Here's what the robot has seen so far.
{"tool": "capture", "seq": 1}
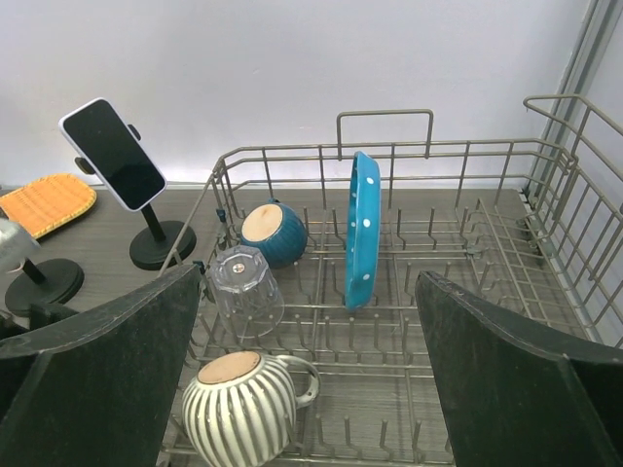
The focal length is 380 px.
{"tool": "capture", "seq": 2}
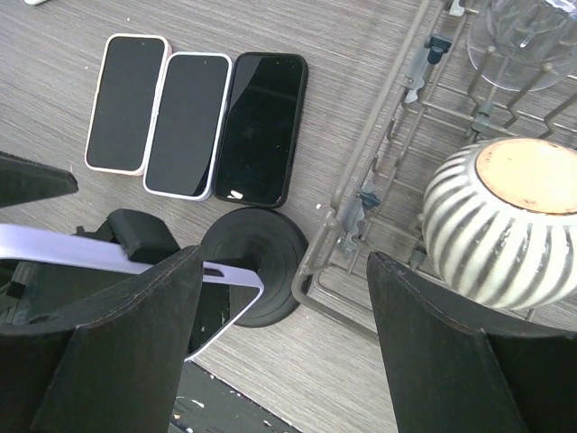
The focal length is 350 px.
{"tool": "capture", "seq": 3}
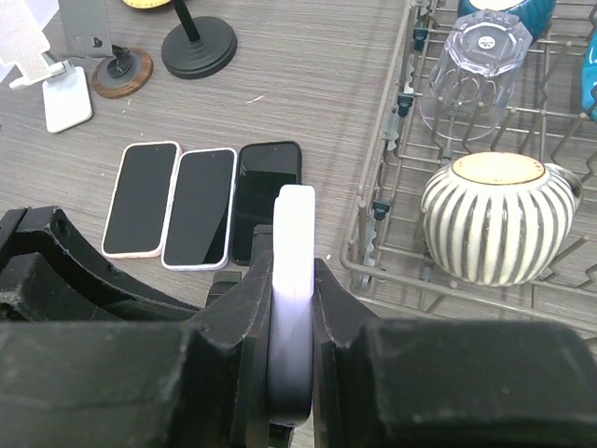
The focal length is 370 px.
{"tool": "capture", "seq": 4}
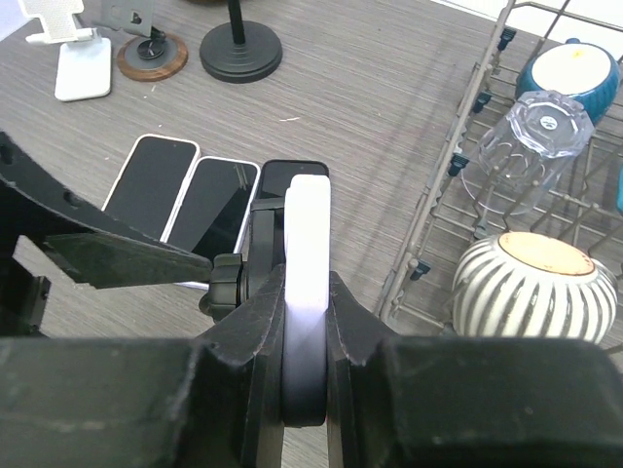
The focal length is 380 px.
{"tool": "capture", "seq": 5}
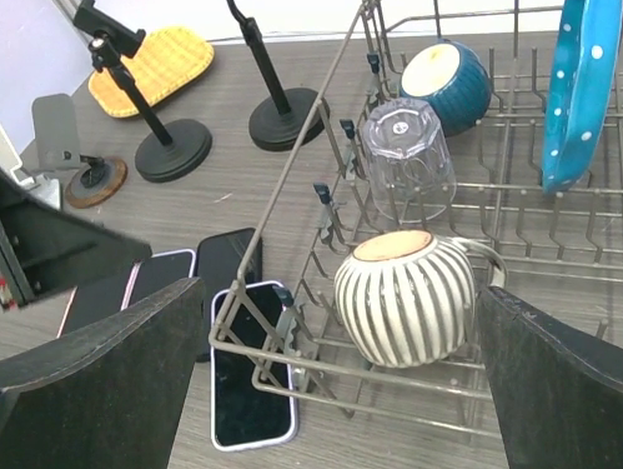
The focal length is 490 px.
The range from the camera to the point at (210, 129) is 711 mm.
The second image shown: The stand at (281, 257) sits 319 mm from the camera.
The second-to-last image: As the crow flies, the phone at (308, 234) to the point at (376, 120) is 397 mm.
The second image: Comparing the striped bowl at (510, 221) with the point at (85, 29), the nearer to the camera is the striped bowl at (510, 221).
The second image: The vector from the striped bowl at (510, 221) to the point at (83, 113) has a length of 423 mm.
